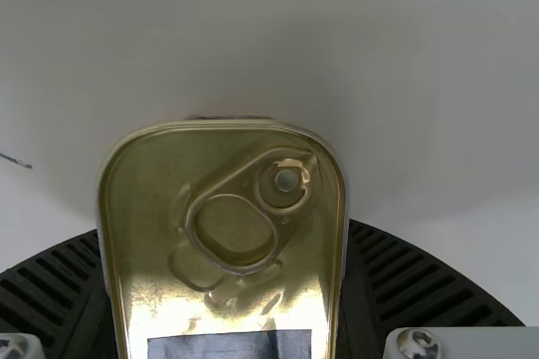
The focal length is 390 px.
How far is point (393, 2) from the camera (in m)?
0.122
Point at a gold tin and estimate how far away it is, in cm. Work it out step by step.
Position in the image: (224, 216)
Edges: (106, 280), (340, 280)
Apparent span = 340 - 106 = 234 px
True span: about 5.2 cm
Depth = focal length * true span / apparent span = 390 * 5.2 / 234 = 8.7 cm
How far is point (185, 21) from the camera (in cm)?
12.1
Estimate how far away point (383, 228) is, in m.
0.145
